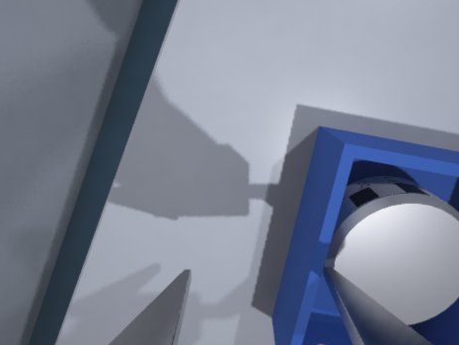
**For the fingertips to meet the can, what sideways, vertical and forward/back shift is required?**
Right: 7.9 cm / up: 1.3 cm / forward: 0.3 cm.

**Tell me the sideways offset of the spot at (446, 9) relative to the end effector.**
Right: 11.1 cm.

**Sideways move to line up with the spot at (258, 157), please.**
Right: 0.3 cm.

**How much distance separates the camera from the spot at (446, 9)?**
16.7 cm.

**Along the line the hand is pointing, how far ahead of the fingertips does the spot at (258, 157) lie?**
4.1 cm.

